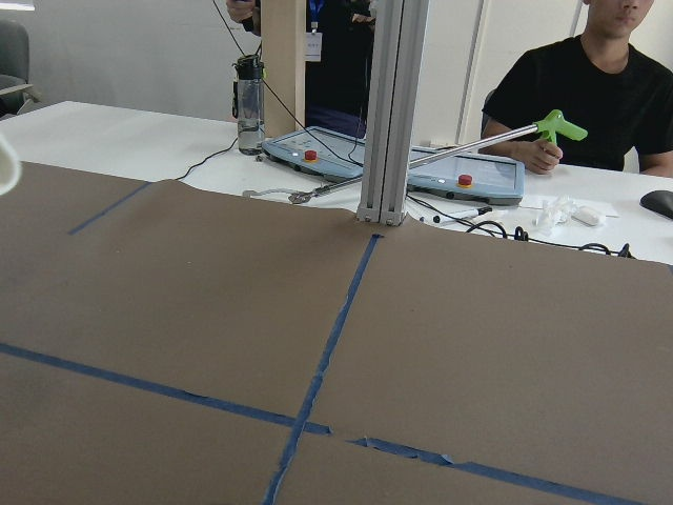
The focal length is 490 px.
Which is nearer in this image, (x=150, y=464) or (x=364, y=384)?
(x=150, y=464)

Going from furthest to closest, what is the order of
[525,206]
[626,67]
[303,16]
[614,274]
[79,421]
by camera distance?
[626,67], [303,16], [525,206], [614,274], [79,421]

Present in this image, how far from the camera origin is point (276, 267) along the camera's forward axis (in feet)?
2.005

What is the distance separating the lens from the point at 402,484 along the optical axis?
36.4 centimetres

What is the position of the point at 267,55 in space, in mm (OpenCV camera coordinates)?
(-182, -507, 1261)

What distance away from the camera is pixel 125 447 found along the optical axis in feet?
1.243

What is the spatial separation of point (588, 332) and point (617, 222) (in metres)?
0.581

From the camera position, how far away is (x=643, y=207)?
107.1 cm

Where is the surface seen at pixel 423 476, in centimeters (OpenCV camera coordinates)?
(6.5, 17.2, 37.1)

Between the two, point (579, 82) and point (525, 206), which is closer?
point (525, 206)

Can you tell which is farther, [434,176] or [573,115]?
[573,115]

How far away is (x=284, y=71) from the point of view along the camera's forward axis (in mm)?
1275

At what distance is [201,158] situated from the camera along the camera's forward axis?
1211 mm

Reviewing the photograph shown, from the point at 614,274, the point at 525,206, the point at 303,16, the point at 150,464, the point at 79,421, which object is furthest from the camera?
the point at 303,16

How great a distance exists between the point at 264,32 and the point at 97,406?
1.074 meters

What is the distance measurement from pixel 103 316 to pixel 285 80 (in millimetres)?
936

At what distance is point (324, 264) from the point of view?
62.4 cm

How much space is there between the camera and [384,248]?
665mm

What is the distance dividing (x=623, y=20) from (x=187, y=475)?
144.1 centimetres

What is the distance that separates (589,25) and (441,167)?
2.139ft

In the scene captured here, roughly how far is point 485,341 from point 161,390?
323 millimetres

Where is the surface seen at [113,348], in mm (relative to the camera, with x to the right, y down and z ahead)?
(-219, 95, 473)

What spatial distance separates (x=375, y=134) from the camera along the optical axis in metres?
0.648
